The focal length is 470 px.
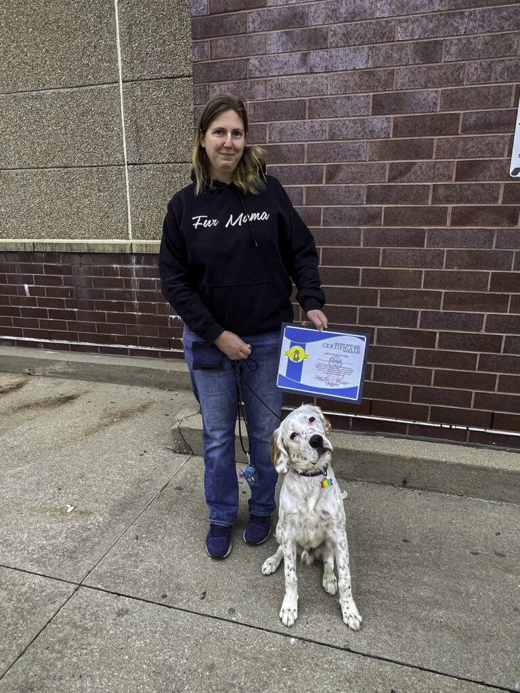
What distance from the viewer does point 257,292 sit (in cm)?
231

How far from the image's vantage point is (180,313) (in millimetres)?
2285

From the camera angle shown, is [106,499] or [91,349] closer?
[106,499]

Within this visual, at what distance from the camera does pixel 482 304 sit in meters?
3.02

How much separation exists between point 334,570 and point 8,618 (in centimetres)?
154

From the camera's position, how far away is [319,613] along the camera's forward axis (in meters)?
2.15

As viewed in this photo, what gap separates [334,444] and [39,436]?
238 centimetres

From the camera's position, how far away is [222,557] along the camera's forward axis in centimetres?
249

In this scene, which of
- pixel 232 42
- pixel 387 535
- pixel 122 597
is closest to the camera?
pixel 122 597

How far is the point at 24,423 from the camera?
4.08 m

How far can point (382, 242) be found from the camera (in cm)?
313

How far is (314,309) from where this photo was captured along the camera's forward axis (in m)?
2.38

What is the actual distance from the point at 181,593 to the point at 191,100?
13.2ft

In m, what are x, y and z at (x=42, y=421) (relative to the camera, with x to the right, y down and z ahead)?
(-1.89, 0.66, 4.11)

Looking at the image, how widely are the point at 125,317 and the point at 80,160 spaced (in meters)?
1.66

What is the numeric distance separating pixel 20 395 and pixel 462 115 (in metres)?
4.48

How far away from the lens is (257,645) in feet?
6.53

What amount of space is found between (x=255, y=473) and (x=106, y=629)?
0.98 meters

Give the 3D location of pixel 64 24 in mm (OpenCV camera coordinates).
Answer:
(-1886, -3114, 4566)

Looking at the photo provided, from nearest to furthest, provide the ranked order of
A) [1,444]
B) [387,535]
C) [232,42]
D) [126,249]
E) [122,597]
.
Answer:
[122,597] → [387,535] → [232,42] → [1,444] → [126,249]

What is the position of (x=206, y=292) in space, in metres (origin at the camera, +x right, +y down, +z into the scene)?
(-0.26, -0.26, 2.30)

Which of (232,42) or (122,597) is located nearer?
(122,597)
